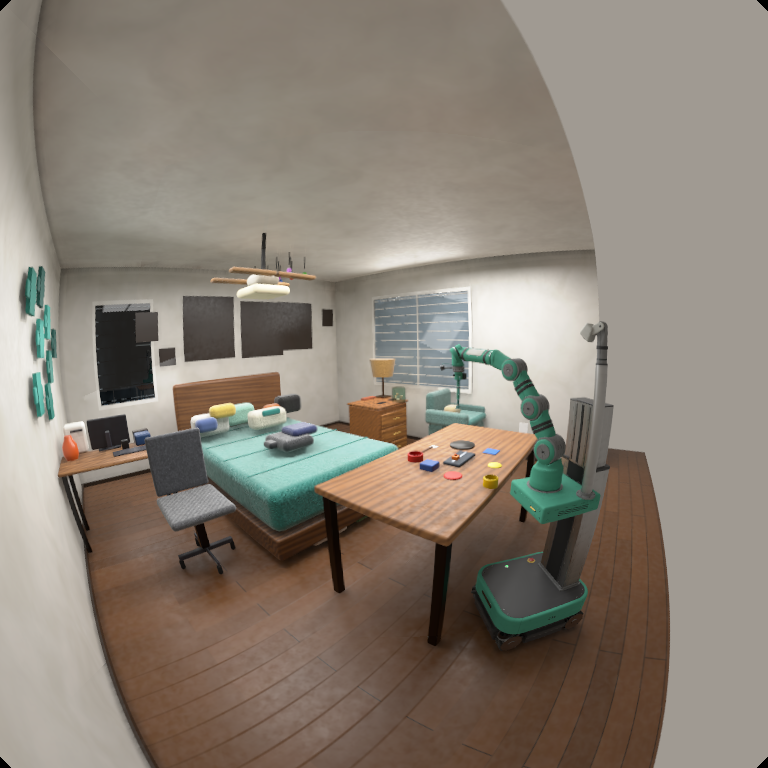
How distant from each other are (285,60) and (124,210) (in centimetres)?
178.7

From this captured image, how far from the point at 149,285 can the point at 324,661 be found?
4.236 metres

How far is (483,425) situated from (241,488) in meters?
3.093

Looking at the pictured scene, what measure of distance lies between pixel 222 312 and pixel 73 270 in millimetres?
2206

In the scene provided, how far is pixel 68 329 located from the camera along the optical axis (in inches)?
94.71

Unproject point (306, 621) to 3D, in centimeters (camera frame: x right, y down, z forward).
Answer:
(-44.0, 135.0, 145.2)

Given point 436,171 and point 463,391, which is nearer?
point 436,171

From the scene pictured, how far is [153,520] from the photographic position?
7.480 ft

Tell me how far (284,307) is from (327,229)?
7.560 feet

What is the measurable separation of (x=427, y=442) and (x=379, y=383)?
9.724ft

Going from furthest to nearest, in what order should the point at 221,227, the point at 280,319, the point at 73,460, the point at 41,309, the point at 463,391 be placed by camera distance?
the point at 280,319
the point at 463,391
the point at 221,227
the point at 73,460
the point at 41,309

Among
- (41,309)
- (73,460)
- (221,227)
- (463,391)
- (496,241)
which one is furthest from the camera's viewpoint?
(463,391)

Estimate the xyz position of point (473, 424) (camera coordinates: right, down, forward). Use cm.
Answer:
(109.5, 49.6, 382.6)

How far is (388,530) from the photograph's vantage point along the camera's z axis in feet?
8.079

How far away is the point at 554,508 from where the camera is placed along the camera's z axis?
110.1cm

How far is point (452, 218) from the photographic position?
100.92 inches

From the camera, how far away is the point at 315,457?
259.3 centimetres

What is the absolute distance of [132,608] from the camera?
1224 mm

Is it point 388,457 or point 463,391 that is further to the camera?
point 463,391

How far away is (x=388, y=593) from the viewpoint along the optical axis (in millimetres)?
1718

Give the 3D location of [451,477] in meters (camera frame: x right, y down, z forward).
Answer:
(0.365, 0.506, 1.671)

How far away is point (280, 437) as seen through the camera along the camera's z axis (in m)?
2.677

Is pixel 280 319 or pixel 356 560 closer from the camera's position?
pixel 356 560
